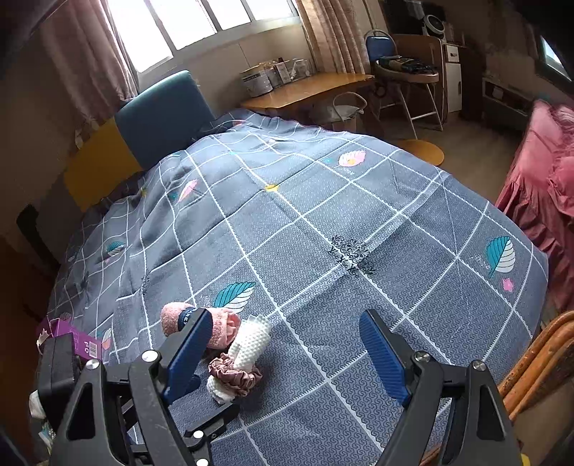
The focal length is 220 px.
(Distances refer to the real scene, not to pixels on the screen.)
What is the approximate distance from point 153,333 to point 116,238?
17.49 inches

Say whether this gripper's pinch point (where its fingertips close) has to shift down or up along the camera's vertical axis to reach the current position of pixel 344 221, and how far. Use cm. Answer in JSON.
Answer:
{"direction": "up", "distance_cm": 7.8}

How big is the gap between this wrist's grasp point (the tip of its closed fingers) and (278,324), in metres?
0.13

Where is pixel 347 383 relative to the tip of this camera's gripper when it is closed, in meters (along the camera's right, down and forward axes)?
(0.061, 0.097, 0.056)

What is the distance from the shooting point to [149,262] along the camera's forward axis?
1.327 ft

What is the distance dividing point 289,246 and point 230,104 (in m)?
1.12

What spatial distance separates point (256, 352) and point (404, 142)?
129.4cm

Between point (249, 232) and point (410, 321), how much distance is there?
0.891 feet

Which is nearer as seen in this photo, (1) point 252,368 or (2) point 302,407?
(2) point 302,407

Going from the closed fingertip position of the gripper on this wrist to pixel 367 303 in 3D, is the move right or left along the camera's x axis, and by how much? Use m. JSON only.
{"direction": "right", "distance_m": 0.091}

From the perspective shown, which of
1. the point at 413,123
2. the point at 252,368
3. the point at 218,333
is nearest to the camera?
the point at 252,368

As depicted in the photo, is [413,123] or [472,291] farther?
[413,123]

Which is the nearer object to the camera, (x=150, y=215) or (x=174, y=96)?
(x=150, y=215)

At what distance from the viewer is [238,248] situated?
348 mm

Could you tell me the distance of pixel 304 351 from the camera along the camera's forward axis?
222 mm

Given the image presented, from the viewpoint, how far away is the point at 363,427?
0.15 m

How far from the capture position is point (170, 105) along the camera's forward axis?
2.253ft

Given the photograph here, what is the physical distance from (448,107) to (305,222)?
199.9cm

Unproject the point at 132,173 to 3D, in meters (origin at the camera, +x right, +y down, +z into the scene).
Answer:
(-0.664, -0.332, 0.745)

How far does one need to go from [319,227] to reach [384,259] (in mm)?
109

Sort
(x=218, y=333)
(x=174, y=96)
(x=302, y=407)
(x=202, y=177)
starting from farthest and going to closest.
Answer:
(x=174, y=96), (x=202, y=177), (x=218, y=333), (x=302, y=407)

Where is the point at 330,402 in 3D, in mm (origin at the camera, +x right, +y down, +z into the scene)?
(44, 152, 178)

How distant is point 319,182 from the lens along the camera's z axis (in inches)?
14.97

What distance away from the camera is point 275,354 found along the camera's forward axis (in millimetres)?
229

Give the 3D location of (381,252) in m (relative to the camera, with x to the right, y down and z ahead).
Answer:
(0.121, 0.003, 0.260)

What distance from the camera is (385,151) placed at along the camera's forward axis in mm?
385

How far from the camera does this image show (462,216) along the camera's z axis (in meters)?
0.24
